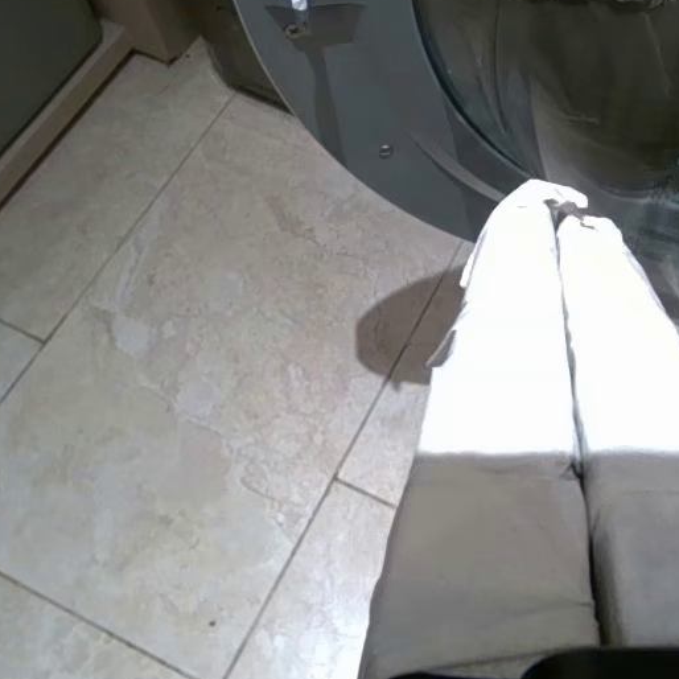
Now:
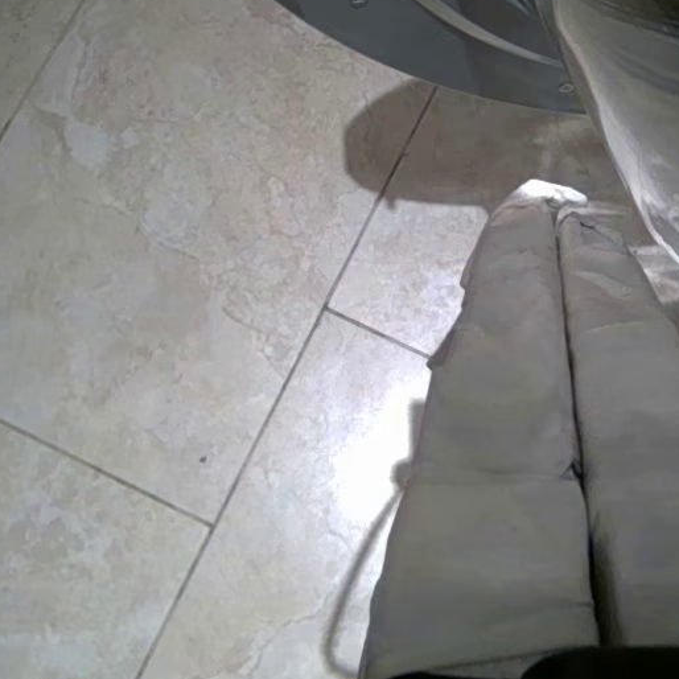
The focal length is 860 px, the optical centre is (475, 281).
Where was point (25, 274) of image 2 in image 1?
[63, 448]
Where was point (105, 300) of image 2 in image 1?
[133, 471]
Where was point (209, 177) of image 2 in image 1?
[236, 363]
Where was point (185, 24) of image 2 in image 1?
[224, 237]
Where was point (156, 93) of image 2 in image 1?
[195, 292]
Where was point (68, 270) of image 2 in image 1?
[102, 444]
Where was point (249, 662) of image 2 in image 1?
out of view
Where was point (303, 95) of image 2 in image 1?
[321, 294]
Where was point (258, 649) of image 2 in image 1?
out of view
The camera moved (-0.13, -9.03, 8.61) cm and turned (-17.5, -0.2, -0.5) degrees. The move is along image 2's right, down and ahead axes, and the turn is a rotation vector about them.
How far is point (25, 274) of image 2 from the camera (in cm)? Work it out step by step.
In image 1: (63, 448)
Lens distortion: small
Corrected for the turn = (63, 448) rotated by (17.5, 0.2, 0.5) degrees = (71, 179)
Shift in y = 179 - 274 = -95 px
Pixels from centre = 179 - 281 = -102 px
Depth = (focal length * move down - pixels from centre * move ahead) / shift = (860 * (-9.03) - (-102) * 8.61) / (-95) = (-7765.8 - (-878.22)) / (-95) = -6887.58 / (-95) = 72.5 cm
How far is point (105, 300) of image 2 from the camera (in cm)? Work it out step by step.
In image 1: (133, 471)
Lens distortion: small
Corrected for the turn = (133, 471) rotated by (17.5, 0.2, 0.5) degrees = (143, 202)
Shift in y = 202 - 300 = -98 px
Pixels from centre = 202 - 281 = -79 px
Depth = (focal length * move down - pixels from centre * move ahead) / shift = (860 * (-9.03) - (-79) * 8.61) / (-98) = (-7765.8 - (-680.19)) / (-98) = -7085.61 / (-98) = 72.3 cm
